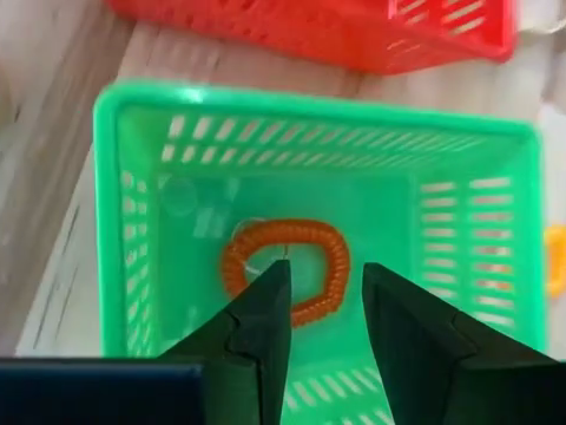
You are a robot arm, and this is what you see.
Horizontal move in the image needed to bring the red basket located at <373, 36> to the green basket located at <218, 157>: left.
Sliding the red basket located at <373, 36> over to the green basket located at <218, 157> would move it in the image in this vertical direction: down.
